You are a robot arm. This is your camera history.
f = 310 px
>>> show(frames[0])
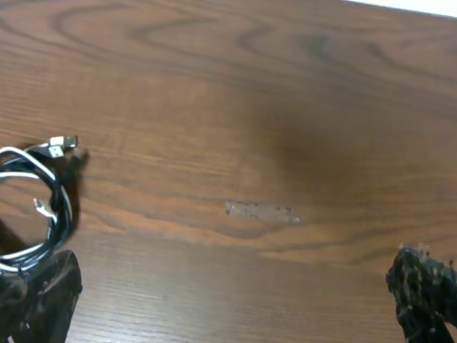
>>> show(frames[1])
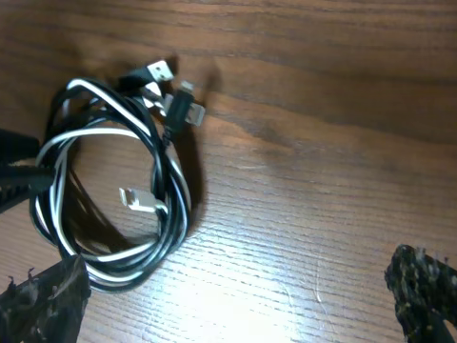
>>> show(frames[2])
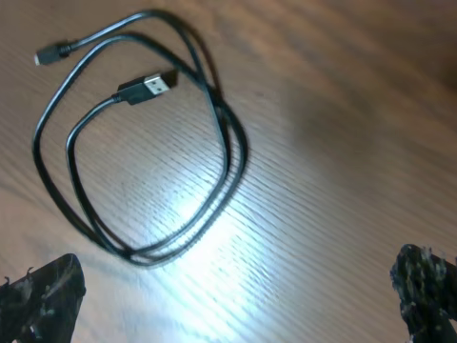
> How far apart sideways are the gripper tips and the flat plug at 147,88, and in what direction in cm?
left: 5.4cm
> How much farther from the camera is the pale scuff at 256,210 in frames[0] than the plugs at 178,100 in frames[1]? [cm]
14.7cm
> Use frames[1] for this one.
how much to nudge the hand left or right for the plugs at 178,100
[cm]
left: 3.2cm
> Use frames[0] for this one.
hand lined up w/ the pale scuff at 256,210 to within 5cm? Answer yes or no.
no
